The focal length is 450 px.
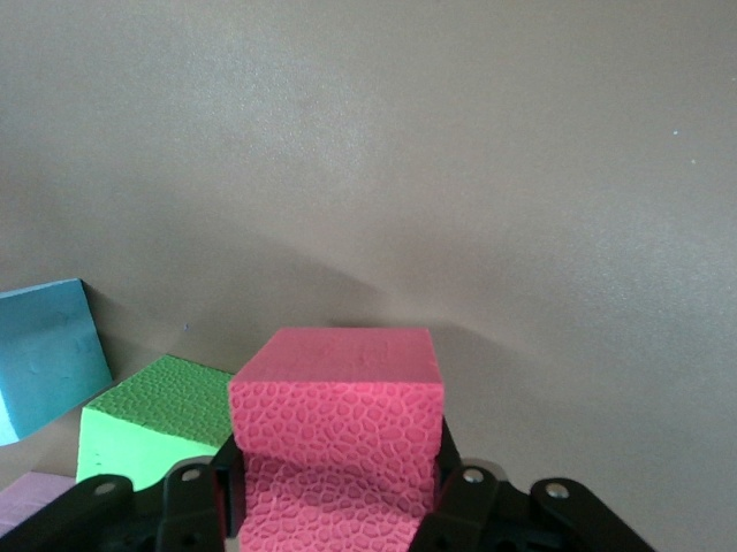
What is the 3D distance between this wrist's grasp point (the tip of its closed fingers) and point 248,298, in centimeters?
9.5

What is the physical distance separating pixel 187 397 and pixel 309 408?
0.108 metres

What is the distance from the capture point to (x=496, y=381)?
0.718ft

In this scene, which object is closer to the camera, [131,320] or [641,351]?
[641,351]

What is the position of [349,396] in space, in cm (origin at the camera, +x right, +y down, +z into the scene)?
(-0.6, 3.1, 12.2)

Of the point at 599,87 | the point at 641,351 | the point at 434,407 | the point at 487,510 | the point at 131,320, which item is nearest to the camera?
the point at 487,510

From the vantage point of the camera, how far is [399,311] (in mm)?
216

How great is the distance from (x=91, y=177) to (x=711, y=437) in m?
0.328

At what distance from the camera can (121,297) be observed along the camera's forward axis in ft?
0.755

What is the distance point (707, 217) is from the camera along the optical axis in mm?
193

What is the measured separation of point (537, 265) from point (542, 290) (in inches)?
0.49

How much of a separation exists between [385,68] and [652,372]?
18.7 cm

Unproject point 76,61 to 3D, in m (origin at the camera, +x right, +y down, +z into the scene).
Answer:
(-0.138, -0.103, 0.207)

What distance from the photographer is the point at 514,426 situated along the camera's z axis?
22.3 centimetres

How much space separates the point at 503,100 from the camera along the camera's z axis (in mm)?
192

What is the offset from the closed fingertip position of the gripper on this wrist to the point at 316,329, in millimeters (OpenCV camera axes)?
(-12, -43, 13)

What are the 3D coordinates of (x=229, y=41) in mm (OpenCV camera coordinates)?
(-64, -107, 198)

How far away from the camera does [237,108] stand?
204 mm

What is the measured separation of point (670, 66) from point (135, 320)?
0.275 m

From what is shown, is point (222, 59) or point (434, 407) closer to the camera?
point (434, 407)

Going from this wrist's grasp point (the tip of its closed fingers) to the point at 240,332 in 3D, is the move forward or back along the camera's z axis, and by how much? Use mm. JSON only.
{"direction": "forward", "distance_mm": 63}

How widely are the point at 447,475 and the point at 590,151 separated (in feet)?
0.494

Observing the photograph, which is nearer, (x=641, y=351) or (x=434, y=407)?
(x=434, y=407)

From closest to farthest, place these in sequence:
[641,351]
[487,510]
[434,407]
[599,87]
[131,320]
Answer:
[487,510] → [434,407] → [599,87] → [641,351] → [131,320]

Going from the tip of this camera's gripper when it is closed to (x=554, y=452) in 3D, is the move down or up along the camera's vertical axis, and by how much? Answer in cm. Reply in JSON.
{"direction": "down", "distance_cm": 2.4}

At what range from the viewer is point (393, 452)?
0.124m

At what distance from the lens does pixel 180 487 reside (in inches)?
4.25
